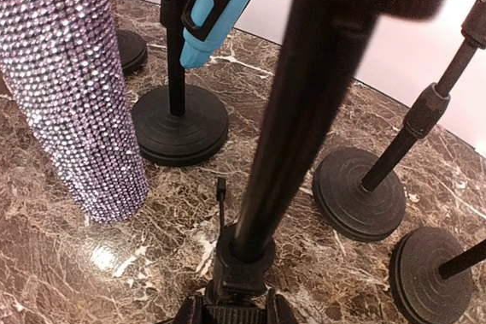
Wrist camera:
### What is the position of the sparkly microphone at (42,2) relative to the gripper's fingertip point, as x, y, z in cm with camera axes x right, y up, z backward?
(-4.5, 8.8, 4.2)

